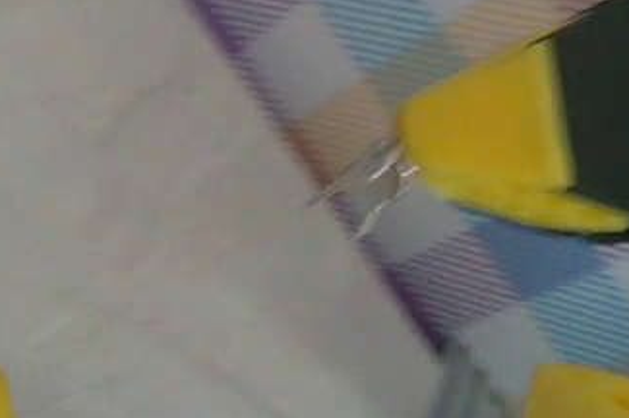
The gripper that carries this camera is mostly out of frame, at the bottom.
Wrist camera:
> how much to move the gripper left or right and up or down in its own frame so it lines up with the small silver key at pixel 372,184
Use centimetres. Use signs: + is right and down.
[2.7, 2.7]
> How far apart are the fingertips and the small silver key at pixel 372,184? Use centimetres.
10.5
